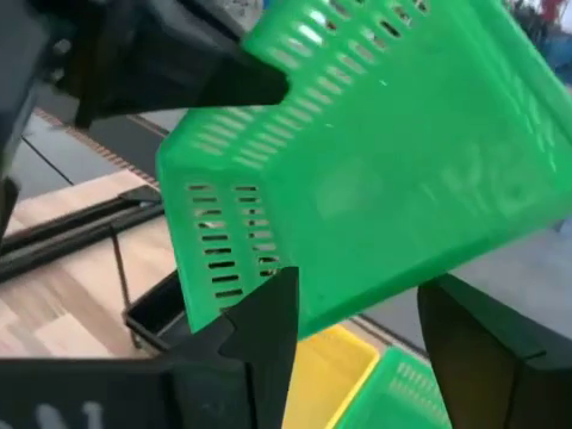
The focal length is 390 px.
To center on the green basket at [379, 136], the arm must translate right.
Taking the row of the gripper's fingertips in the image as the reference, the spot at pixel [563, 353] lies below it.
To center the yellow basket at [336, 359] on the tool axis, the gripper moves 0.5 centimetres right and 25.7 centimetres down.
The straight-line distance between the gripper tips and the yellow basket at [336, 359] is 36.9 centimetres.
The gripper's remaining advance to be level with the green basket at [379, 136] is 8.2 centimetres.
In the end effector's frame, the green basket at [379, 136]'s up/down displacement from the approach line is 2.8 centimetres up.
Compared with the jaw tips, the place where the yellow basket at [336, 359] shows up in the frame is lower.
